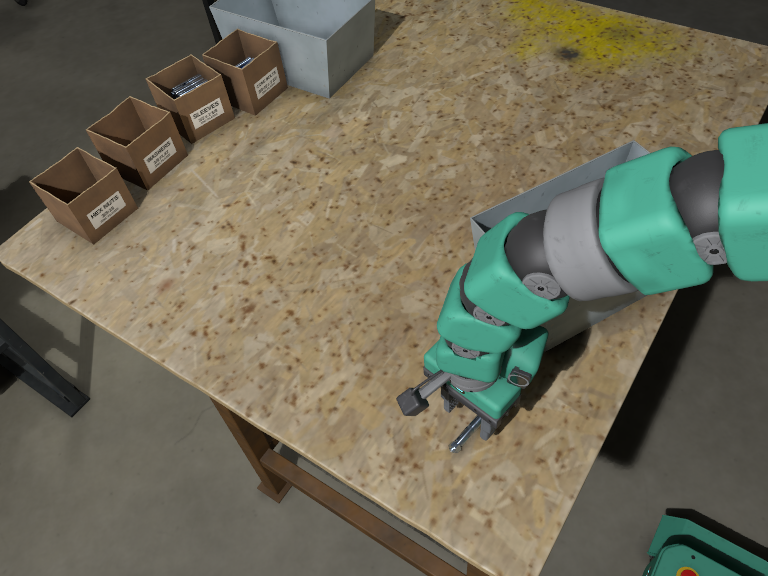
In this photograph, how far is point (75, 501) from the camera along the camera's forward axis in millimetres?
1815

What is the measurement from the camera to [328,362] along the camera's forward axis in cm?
96.0

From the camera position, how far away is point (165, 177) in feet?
4.07

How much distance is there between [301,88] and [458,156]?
39.8 cm

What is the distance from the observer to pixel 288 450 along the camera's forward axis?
1857 millimetres

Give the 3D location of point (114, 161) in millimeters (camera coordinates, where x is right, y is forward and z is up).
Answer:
(-505, 1212, 237)

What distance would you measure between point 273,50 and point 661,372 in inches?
55.57

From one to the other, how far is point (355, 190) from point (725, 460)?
4.236 feet

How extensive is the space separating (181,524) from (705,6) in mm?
3139

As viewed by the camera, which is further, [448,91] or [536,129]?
[448,91]

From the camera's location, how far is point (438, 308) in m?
1.00

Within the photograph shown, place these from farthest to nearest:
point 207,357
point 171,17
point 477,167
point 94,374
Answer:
1. point 171,17
2. point 94,374
3. point 477,167
4. point 207,357

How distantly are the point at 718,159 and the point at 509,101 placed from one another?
2.990 ft

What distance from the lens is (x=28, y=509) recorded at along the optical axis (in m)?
1.81

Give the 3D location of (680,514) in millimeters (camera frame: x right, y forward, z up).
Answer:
(763, 1663, -583)

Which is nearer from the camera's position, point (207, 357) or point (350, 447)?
point (350, 447)

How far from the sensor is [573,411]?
88.1cm

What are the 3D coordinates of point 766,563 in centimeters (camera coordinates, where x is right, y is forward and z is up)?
(86.3, 145.8, -62.1)

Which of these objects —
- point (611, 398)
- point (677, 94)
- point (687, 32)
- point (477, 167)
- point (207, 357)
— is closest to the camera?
point (611, 398)

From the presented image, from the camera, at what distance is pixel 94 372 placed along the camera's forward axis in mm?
2073

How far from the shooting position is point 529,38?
1.43m

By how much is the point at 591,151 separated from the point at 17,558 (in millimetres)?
1762

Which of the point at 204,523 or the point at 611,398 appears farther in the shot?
the point at 204,523
